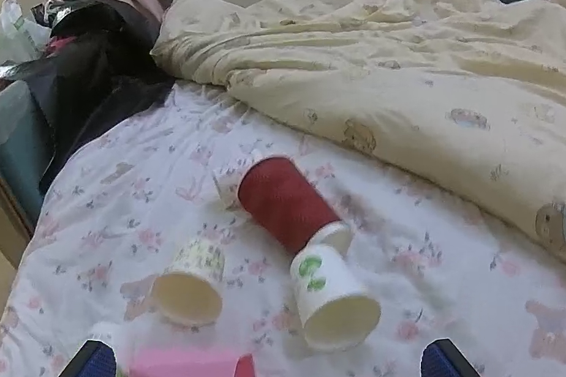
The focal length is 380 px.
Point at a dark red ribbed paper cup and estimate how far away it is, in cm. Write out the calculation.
Position in the image: (277, 196)
Edge pixels: (259, 224), (309, 182)
Size in the image = √((309 − 259)² + (224 − 182)²) = 65 px
True size ≈ 7.3 cm
Distance = focal length × true size ÷ size in the image = 380 × 7.3 ÷ 65 = 42.7 cm
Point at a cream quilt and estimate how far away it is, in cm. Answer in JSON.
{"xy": [543, 110], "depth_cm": 39.9}
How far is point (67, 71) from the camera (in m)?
0.677
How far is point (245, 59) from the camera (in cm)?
68.7
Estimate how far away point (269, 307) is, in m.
0.366
